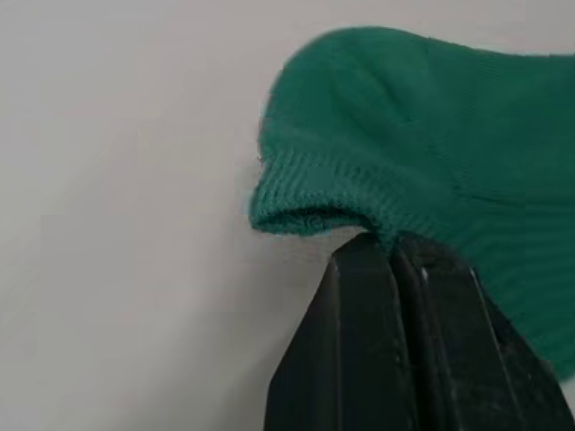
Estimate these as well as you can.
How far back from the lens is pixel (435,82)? 13.3 cm
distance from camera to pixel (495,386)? 5.9 cm
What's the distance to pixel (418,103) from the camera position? 12.9 cm
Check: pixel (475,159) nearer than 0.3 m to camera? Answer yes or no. yes
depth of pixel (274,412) 6.5 cm
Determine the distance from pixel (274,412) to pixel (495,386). 2.4 cm
